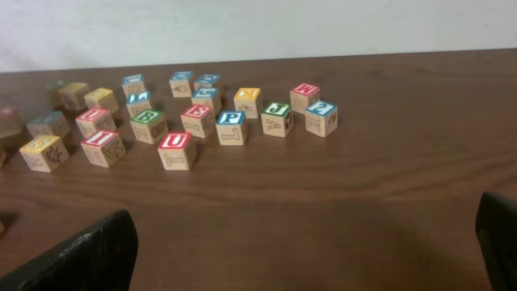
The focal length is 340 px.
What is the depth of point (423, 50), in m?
0.611
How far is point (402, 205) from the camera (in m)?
0.312
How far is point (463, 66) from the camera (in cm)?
55.0
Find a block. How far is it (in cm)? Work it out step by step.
Pixel: (45, 152)
Edges: (35, 137), (54, 168)
Span in the image = √((54 - 35)² + (168 - 137)²) = 36 px
Actual span ≈ 4.3 cm
Distance from the camera = focal length × actual span / span in the image = 340 × 4.3 / 36 = 40.6 cm
